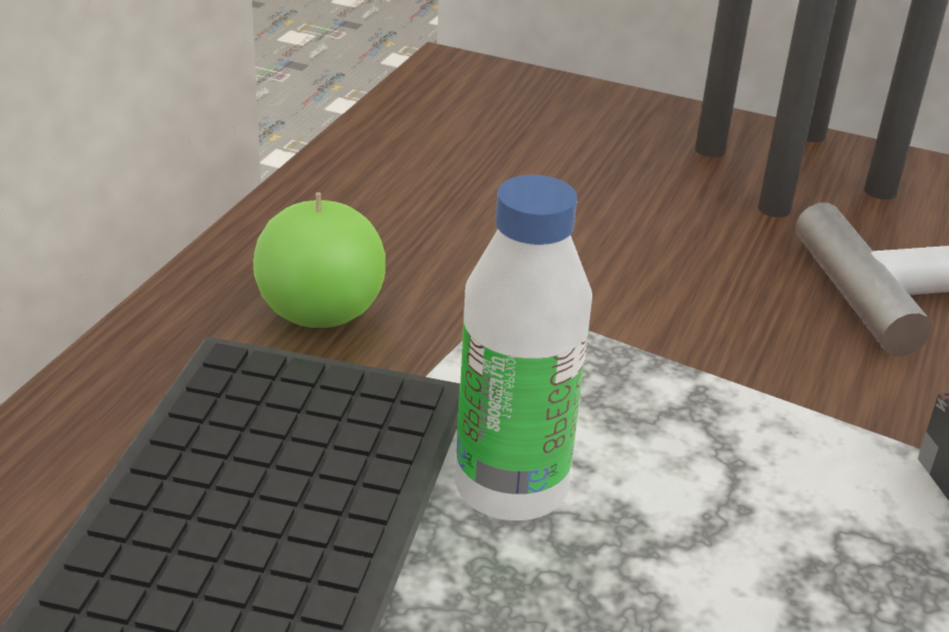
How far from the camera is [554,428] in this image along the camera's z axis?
0.530 metres

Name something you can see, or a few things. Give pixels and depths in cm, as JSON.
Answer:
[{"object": "bottle", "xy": [523, 355], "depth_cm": 50.4}]

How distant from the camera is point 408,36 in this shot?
2827 mm

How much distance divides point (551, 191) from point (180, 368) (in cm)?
22.8

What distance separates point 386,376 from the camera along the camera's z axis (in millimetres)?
603

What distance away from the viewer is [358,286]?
633 mm

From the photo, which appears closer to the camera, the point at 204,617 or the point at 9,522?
the point at 204,617

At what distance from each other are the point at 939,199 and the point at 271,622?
20.38 inches

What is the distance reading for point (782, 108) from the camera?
741 mm

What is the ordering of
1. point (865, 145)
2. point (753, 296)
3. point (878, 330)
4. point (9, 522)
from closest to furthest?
point (9, 522), point (878, 330), point (753, 296), point (865, 145)

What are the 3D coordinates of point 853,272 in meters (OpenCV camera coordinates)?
(0.199, -0.023, 0.688)

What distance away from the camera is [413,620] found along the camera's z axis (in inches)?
19.91

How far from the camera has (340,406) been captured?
0.584 meters

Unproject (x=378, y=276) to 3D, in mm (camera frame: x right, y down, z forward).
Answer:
(-47, -20, 644)

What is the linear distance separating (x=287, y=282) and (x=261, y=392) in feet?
0.206

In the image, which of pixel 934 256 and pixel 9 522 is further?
pixel 934 256

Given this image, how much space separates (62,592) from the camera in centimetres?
48.6

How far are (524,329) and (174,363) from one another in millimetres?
212
